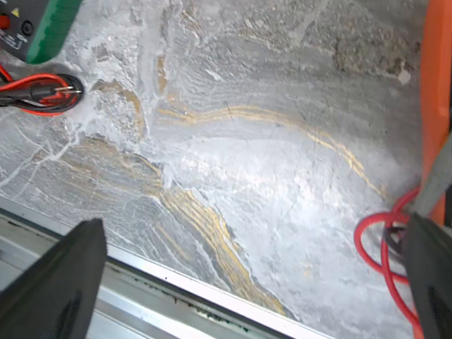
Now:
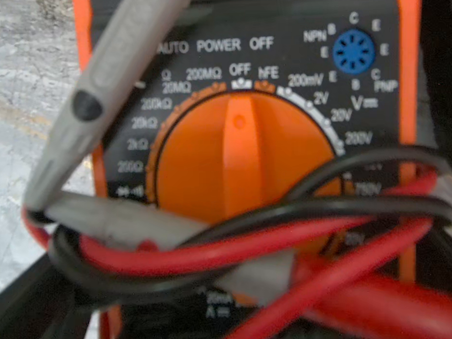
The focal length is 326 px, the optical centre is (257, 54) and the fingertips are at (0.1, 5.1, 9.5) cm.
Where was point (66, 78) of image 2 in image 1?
[346, 109]
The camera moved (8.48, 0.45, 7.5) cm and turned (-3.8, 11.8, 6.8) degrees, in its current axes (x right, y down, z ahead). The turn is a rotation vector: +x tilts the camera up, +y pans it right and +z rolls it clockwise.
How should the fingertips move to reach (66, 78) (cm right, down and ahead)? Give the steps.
Match in image 1: (346, 109)
Lens distortion: small
Without the rotation = (346, 109) rotated by (3.8, -11.8, -6.8) degrees = (281, 79)
Shift in x = 281 - 66 = 215 px
Pixels from centre = 281 - 257 = 24 px
Depth = (focal length * move right - pixels from centre * move ahead) / shift = (326 * 8.48 - 24 * 7.5) / 215 = (2764.48 - 180) / 215 = 2584.48 / 215 = 12.0 cm
Right of the camera = (x - centre x) * depth / focal length = (66 - 257) * 12.0 / 326 = -7.0 cm
Down from the camera = (y - centre y) * depth / focal length = (78 - 54) * 12.0 / 326 = 0.9 cm
Offset = (right, down, depth) - fingertips = (-7.0, 0.9, 12.0) - (0.1, 5.1, 9.5) = (-7.1, -4.2, 2.5) cm
Would closing now pinch that exact spot? no
